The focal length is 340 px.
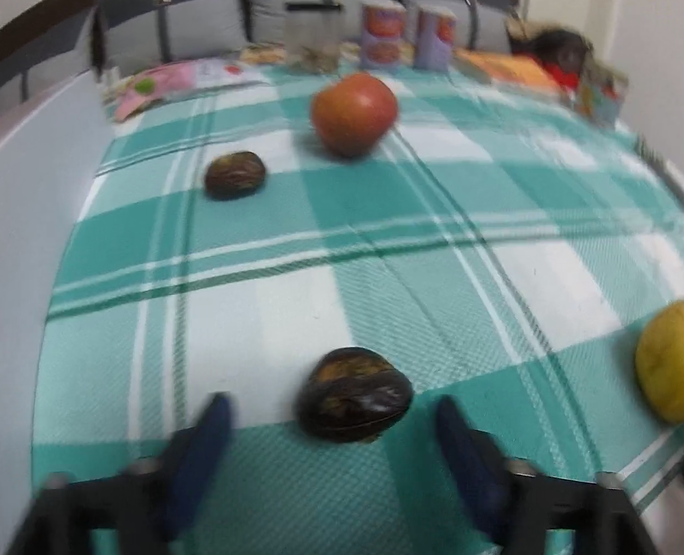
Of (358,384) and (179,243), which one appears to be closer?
(358,384)

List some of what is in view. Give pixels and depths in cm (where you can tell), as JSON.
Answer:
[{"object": "yellow apple", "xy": [682, 360]}, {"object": "red apple", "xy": [354, 112], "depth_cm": 21.0}, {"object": "dark wrinkled fruit", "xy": [354, 394], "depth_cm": 10.1}]

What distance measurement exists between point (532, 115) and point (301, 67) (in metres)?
0.338

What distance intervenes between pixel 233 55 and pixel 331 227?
3.507ft

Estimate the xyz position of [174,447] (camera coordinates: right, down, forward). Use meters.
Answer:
(-0.044, 0.044, 0.073)

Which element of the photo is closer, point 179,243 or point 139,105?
point 179,243

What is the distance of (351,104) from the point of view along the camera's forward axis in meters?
0.209

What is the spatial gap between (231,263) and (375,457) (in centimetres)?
12.1

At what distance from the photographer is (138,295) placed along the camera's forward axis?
0.522ft

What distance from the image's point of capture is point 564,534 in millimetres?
83

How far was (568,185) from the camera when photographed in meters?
0.254

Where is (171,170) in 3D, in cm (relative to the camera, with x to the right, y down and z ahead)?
(-14.1, -9.3, 24.6)

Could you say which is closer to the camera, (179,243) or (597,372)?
(597,372)

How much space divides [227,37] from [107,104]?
1.658 ft

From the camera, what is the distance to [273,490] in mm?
102

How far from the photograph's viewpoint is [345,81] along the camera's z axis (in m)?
0.213

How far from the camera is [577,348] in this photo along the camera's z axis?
0.467ft

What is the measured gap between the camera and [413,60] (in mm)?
480
